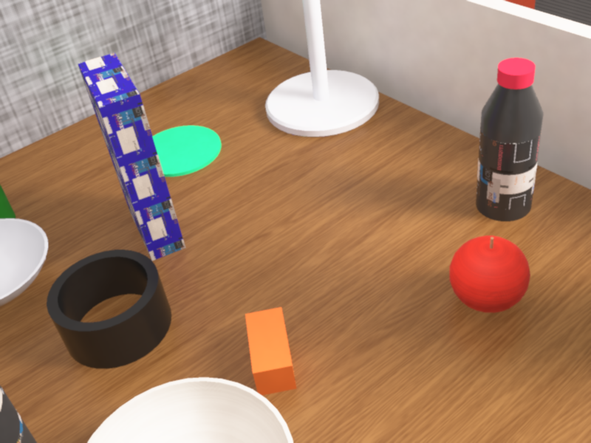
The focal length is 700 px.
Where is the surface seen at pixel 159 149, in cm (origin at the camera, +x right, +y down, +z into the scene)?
(-15.9, -8.4, 81.9)

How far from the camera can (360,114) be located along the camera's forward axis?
808mm

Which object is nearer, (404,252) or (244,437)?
(244,437)

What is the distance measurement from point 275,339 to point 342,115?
1.137 feet

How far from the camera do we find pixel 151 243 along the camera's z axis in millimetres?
664

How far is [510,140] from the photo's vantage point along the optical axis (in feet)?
1.98

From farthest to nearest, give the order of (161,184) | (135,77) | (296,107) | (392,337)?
(135,77), (296,107), (161,184), (392,337)

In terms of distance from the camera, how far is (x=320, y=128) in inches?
31.39

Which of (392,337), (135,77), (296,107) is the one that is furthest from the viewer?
(135,77)

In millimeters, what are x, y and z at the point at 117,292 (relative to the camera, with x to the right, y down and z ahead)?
(-164, 65, 643)

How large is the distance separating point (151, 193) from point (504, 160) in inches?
12.46

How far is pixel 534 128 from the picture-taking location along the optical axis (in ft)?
1.96

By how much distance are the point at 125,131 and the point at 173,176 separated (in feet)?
0.64

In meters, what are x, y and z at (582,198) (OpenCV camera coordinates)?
(0.276, -0.022, 0.673)

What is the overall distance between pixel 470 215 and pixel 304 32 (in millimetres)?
420

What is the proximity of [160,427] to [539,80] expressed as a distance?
483 mm

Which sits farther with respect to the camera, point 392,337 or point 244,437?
point 392,337

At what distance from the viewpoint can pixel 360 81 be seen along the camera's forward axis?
2.835 feet

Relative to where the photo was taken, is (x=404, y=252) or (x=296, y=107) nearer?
(x=404, y=252)

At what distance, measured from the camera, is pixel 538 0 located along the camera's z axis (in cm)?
271.0

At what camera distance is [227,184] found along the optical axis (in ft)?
2.48

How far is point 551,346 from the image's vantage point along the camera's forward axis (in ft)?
1.79

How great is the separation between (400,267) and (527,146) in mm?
153
